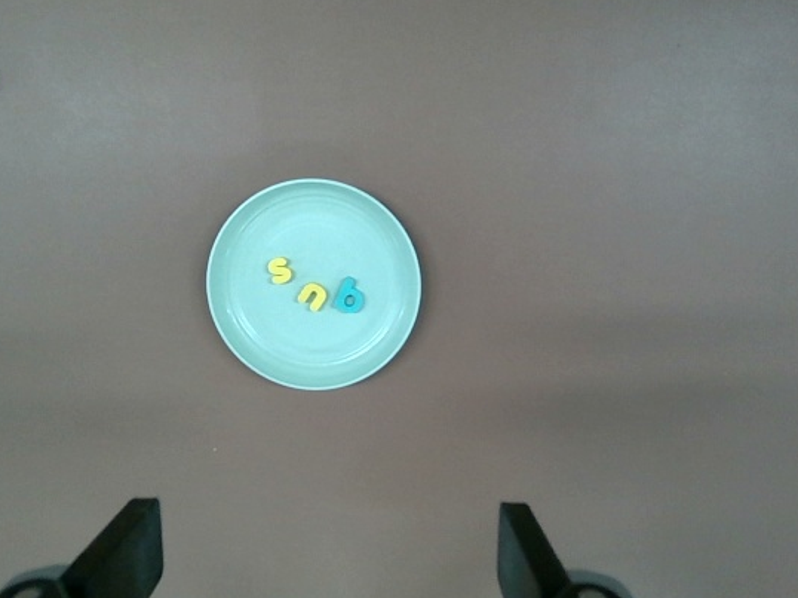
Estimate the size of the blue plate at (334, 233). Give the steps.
True size: about 20.0 cm
Edges: (206, 284), (420, 284)
Apparent size = 420 - 206 = 214 px
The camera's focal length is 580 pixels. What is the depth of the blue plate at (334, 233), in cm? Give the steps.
Distance from the camera = focal length * true size / apparent size = 580 * 20.0 / 214 = 54.2 cm
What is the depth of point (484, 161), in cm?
53.4
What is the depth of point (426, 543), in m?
0.614
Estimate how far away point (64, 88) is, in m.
0.525
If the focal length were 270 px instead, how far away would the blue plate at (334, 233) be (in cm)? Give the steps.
Distance from the camera = focal length * true size / apparent size = 270 * 20.0 / 214 = 25.2 cm
